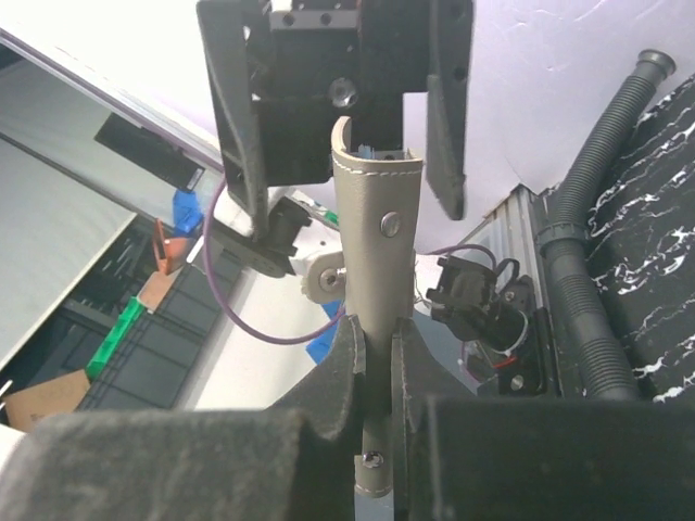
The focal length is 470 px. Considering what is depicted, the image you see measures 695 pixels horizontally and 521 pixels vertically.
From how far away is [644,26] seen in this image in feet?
2.009

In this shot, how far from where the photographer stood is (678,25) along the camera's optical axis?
1.974ft

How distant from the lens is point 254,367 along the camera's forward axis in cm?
223.3

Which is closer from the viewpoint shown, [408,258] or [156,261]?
[408,258]

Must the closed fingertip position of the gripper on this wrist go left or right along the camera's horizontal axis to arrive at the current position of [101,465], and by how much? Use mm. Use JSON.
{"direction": "left", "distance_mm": 28}

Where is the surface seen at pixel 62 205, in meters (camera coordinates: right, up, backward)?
(-1.695, 0.327, -2.959)

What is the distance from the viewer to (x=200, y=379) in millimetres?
2167

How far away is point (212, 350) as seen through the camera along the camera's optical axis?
88.21 inches

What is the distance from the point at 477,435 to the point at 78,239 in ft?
10.698

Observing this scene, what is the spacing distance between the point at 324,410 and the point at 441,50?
0.705ft

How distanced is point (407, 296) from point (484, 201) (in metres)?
0.781

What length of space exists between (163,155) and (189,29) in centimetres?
31.7

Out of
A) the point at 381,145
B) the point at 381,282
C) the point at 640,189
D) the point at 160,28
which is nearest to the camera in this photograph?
the point at 381,282

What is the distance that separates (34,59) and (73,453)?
99.6cm

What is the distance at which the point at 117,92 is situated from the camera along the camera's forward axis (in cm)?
85.3

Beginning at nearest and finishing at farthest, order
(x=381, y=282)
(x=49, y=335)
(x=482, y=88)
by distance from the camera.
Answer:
1. (x=381, y=282)
2. (x=482, y=88)
3. (x=49, y=335)

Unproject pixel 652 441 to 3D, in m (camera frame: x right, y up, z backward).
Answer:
(0.021, -0.012, -0.030)

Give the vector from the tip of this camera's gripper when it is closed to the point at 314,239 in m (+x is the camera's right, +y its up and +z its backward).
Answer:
(-0.052, 0.047, -0.451)

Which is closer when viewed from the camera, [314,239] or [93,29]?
[314,239]

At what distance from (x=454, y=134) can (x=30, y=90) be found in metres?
3.862

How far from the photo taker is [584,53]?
654mm

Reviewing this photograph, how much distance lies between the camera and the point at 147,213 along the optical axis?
3.103m

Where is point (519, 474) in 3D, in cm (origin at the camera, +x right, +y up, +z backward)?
(1.1, -1.4, -2.9)

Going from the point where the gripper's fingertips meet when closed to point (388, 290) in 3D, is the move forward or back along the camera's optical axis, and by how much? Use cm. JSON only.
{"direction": "back", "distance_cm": 2.6}

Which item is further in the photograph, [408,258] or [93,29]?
[93,29]

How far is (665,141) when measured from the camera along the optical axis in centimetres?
56.5

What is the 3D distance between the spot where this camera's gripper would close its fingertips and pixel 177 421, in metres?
0.117
